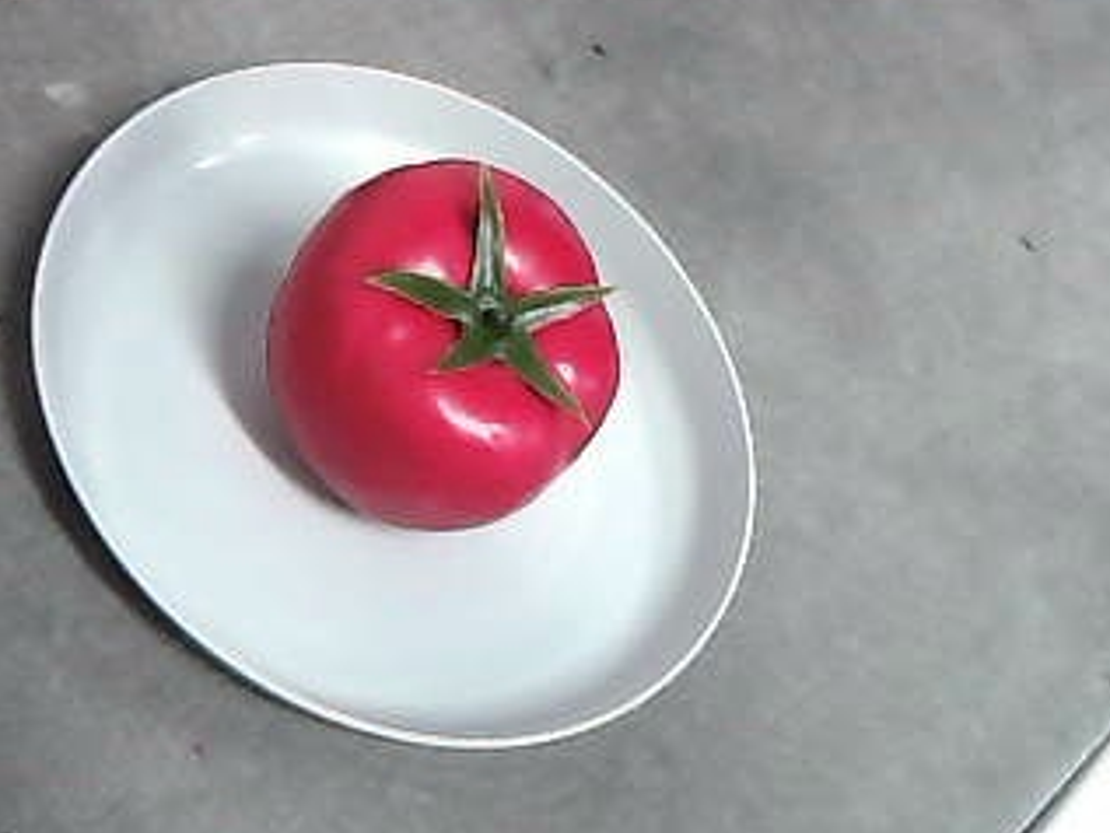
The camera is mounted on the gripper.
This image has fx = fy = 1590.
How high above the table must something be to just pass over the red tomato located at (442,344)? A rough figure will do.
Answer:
Its top is 68 millimeters up.
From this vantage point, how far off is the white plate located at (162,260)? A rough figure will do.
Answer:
Around 385 millimeters.
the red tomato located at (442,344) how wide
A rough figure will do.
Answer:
It's about 83 millimeters across.
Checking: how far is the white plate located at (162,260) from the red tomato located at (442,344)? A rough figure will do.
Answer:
~87 millimeters
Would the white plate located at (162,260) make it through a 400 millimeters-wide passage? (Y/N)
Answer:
Y
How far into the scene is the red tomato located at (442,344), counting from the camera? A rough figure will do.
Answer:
Depth: 341 millimeters.
